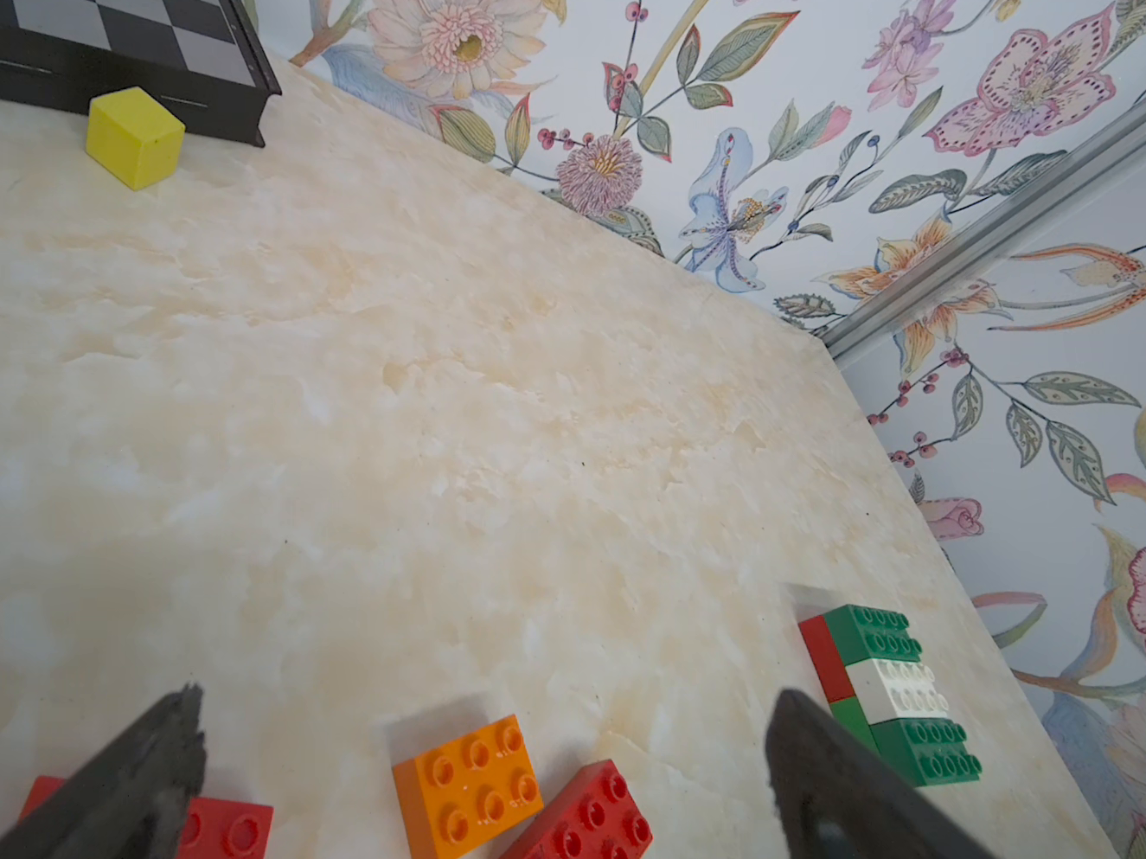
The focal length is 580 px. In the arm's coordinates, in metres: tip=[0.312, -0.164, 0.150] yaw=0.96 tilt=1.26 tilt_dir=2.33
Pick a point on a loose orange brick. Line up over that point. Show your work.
Loose orange brick: pixel (464, 788)
Spot straight below the gripper: (270, 829)
Gap right in the image ≈ 0.067 m
Gap up in the image ≈ 0.016 m
Image right, in the arm's axes = (cos(yaw), sin(yaw)) = (cos(0.96), sin(0.96)) = (0.574, 0.819)
Image up, in the arm's axes = (-sin(yaw), cos(yaw)) = (-0.819, 0.574)
Move = gap right × image right + gap up × image up = 0.067 × (0.574, 0.819) + 0.016 × (-0.819, 0.574) = (0.025, 0.064) m
Goal = tip + move = (0.312, -0.164) + (0.025, 0.064) = (0.337, -0.100) m
Distance to move = √(0.025² + 0.064²) = 0.069 m
Already lined up (within 0.02 m)? 0.069 ≥ 0.02, so no
